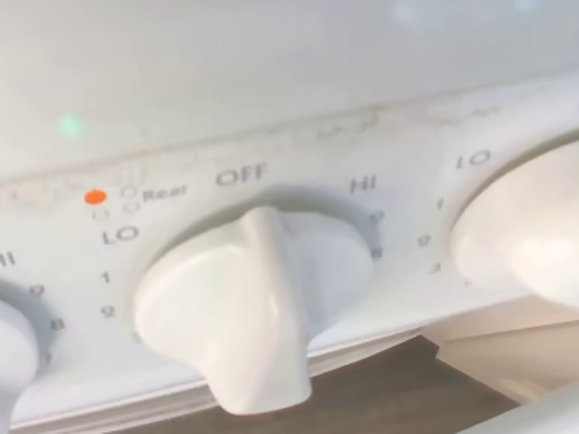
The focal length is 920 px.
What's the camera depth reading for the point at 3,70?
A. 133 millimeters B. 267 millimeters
A
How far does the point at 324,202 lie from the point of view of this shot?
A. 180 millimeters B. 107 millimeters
A
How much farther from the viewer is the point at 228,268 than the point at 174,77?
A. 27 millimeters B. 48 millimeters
A
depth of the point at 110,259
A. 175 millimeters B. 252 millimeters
A
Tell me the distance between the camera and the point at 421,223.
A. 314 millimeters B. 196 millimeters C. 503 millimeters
B
